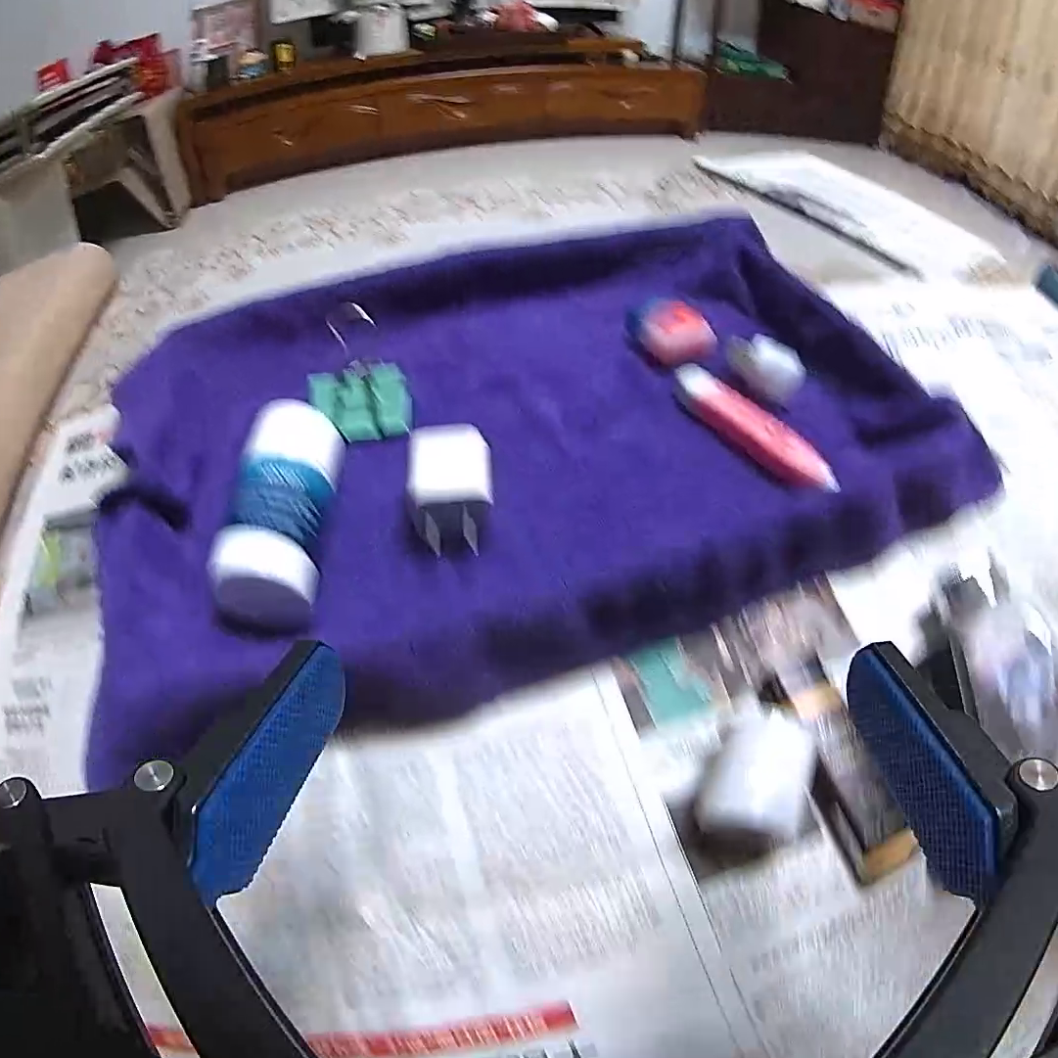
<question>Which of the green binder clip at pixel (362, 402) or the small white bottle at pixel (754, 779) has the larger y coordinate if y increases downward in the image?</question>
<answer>The small white bottle.</answer>
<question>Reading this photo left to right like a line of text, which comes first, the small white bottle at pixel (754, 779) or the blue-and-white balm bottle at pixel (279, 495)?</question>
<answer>The blue-and-white balm bottle.</answer>
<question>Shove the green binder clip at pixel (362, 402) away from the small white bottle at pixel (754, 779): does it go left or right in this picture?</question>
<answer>Left.</answer>
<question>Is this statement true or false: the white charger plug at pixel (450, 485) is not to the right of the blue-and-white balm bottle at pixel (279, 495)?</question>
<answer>False.</answer>
